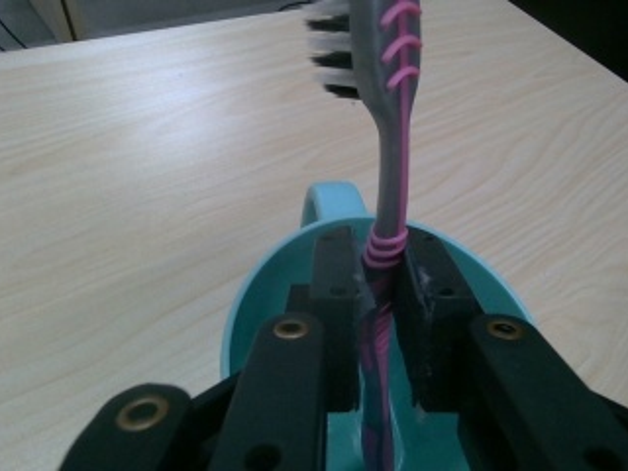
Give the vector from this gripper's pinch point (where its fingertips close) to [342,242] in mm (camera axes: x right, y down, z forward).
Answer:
(-8, -6, -14)

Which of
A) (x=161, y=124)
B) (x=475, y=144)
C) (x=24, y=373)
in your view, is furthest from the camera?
(x=475, y=144)

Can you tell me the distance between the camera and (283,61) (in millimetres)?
345

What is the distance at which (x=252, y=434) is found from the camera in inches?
2.07

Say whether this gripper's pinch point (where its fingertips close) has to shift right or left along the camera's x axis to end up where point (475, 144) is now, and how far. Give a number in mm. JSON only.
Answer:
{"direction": "right", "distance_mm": 111}

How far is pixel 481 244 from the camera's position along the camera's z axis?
266 mm

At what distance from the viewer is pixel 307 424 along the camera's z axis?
0.054m

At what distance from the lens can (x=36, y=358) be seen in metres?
0.187

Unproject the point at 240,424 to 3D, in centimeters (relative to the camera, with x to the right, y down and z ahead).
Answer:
(-0.9, 2.4, 5.4)

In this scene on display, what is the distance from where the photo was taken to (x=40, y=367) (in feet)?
0.608

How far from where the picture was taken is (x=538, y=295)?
0.819 feet

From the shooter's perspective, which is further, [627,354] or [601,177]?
[601,177]

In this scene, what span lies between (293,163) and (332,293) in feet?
0.685

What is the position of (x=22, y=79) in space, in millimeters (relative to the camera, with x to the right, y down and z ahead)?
(-189, -102, 284)

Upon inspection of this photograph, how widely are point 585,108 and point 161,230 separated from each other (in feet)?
1.264

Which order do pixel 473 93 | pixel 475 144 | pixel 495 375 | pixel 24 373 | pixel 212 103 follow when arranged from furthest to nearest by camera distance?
pixel 473 93, pixel 475 144, pixel 212 103, pixel 24 373, pixel 495 375

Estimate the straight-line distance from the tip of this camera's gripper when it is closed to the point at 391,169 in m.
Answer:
0.035

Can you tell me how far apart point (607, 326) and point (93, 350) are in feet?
0.911

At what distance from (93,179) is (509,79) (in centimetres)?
36.0

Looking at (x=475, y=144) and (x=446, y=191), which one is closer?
(x=446, y=191)

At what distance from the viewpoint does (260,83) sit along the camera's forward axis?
0.324 metres

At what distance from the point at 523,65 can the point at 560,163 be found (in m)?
0.139

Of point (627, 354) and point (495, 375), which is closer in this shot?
point (495, 375)

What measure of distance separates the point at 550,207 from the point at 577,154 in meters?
0.081

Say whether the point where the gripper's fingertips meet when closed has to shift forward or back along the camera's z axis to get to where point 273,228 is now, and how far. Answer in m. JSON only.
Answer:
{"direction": "forward", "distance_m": 0.134}

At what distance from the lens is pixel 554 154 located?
33.6 centimetres

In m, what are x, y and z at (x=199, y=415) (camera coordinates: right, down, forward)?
(-0.017, 0.027, 0.066)
